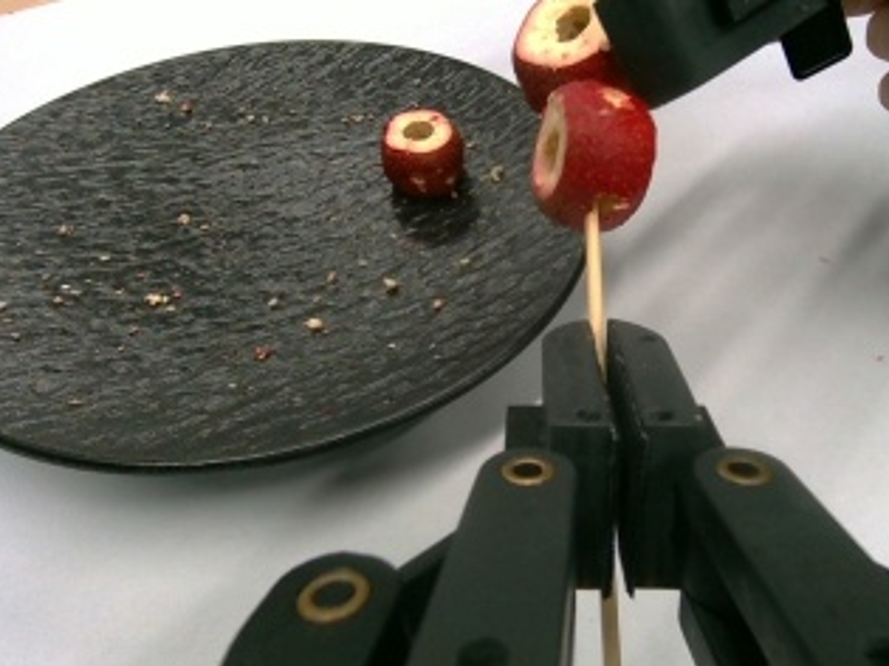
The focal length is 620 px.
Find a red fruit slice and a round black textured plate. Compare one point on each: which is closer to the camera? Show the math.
Red fruit slice: at (596, 139), depth: about 10.2 cm
Round black textured plate: at (173, 218), depth: about 20.7 cm
Depths: 10.2 < 20.7
Closer to the camera: red fruit slice
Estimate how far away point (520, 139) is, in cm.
23.3
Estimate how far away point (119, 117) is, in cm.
23.1
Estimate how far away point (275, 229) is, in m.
0.21
